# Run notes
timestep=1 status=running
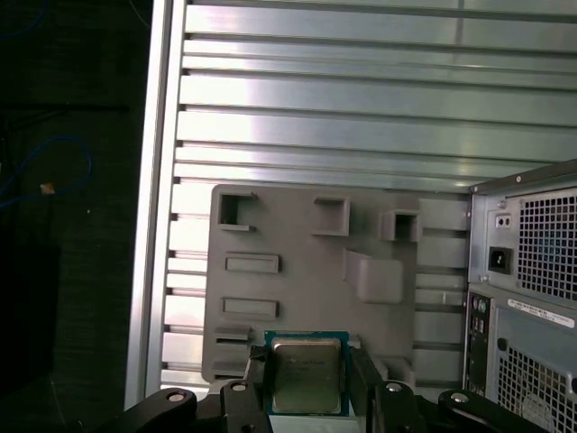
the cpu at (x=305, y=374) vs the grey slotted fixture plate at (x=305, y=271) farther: the grey slotted fixture plate
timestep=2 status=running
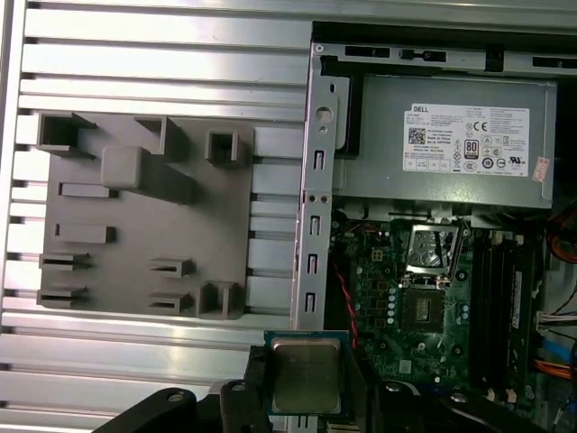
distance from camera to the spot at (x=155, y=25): 390 millimeters
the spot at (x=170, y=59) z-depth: 388 millimeters
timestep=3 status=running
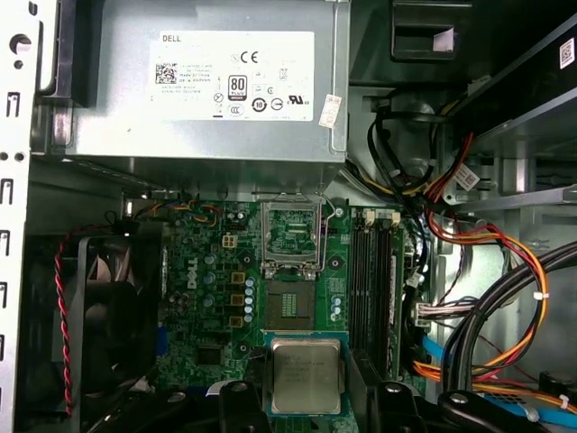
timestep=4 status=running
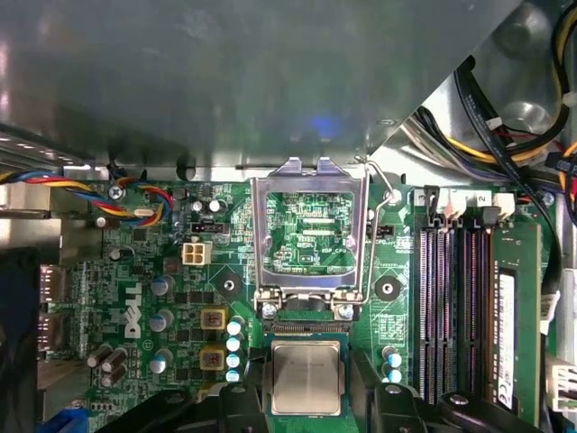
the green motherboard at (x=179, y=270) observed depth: 170 millimeters
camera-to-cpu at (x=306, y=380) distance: 153 millimeters
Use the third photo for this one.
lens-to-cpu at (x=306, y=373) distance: 153 millimeters
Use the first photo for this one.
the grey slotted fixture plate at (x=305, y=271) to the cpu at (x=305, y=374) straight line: 223 millimeters
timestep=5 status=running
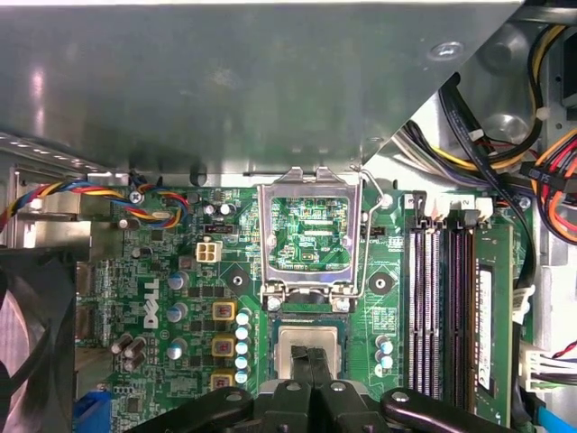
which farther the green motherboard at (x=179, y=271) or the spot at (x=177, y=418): the green motherboard at (x=179, y=271)
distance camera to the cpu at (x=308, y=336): 183 millimeters
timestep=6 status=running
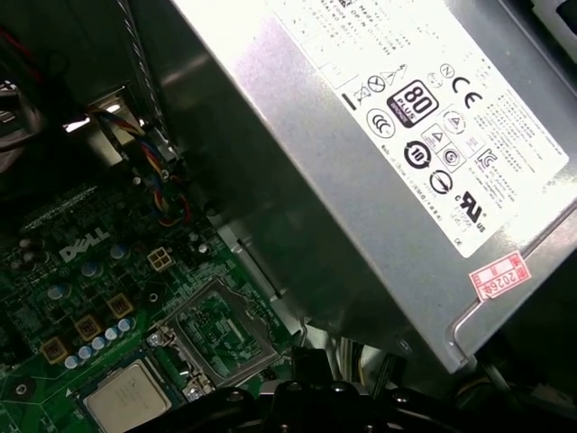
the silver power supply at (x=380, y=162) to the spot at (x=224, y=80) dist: 40 millimeters
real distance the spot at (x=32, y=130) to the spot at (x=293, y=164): 116 millimeters
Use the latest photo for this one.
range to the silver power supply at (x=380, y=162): 80 millimeters
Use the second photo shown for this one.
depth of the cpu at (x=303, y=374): 152 millimeters
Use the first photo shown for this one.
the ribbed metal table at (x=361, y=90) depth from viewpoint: 383 millimeters
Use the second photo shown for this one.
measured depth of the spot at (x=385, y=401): 102 millimeters
